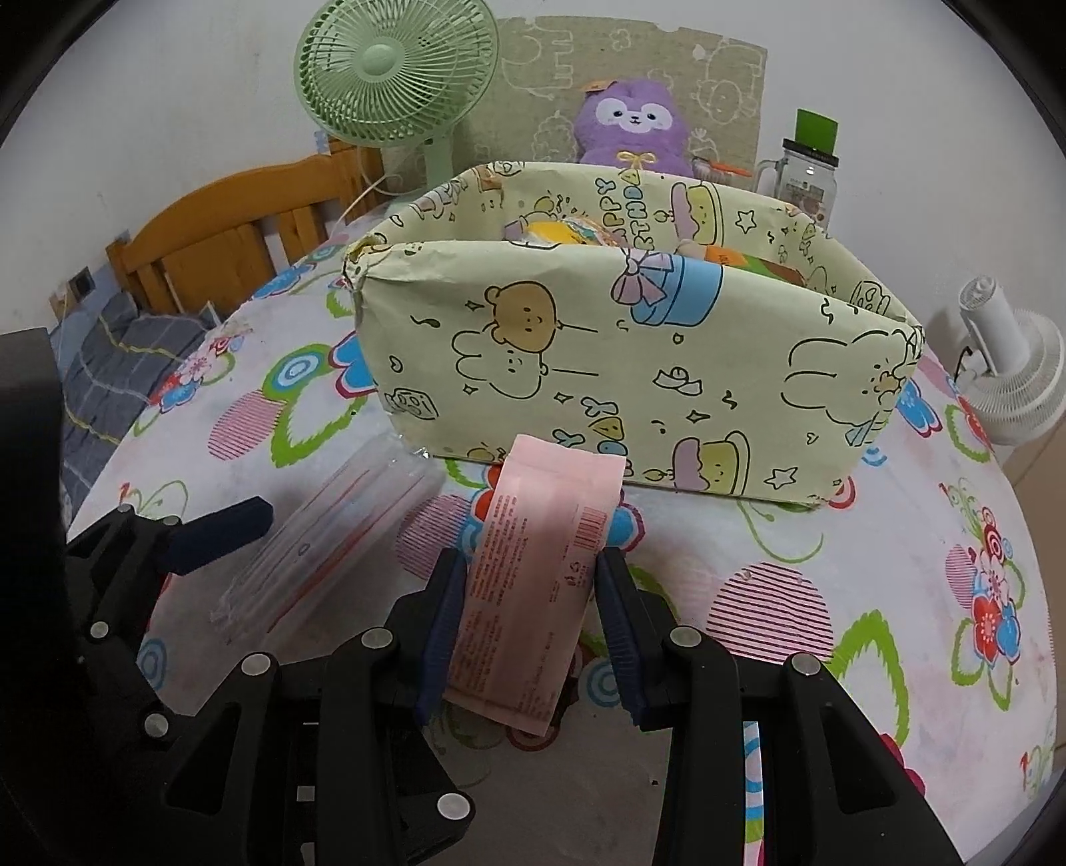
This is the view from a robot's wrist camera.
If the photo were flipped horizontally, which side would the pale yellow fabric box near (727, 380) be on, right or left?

Left

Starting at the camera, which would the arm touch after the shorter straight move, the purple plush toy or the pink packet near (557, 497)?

The pink packet

